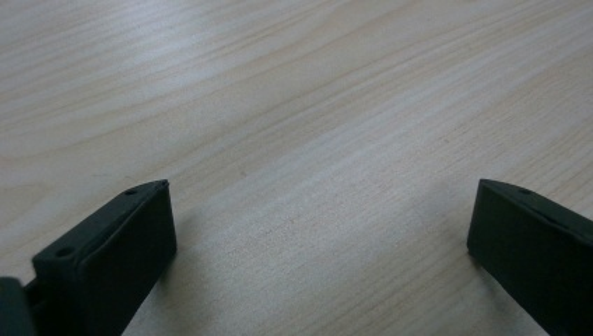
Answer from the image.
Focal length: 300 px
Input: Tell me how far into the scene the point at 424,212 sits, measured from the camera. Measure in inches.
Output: 4.0 inches
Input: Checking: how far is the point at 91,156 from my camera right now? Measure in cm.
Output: 10.8 centimeters
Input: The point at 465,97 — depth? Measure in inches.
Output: 4.8 inches
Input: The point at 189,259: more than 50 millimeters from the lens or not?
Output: yes
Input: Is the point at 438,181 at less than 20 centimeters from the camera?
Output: yes
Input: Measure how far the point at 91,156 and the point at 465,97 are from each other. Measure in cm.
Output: 14.4 centimeters
